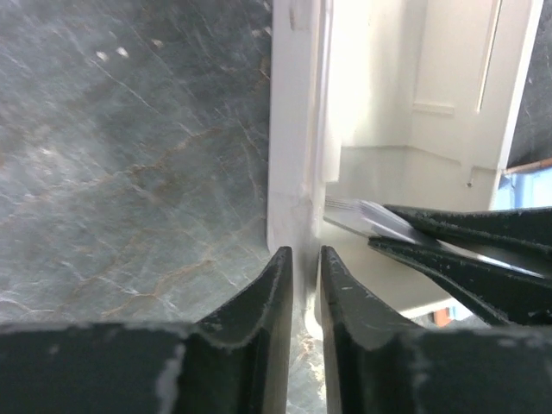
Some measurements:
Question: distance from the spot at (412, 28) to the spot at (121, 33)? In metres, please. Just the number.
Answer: 0.139

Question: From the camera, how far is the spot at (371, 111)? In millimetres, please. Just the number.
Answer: 194

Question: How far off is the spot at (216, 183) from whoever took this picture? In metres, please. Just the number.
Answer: 0.178

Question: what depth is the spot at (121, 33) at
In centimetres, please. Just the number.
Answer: 14.6

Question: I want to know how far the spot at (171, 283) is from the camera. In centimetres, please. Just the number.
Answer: 18.5

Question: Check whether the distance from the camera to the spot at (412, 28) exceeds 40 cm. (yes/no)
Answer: no

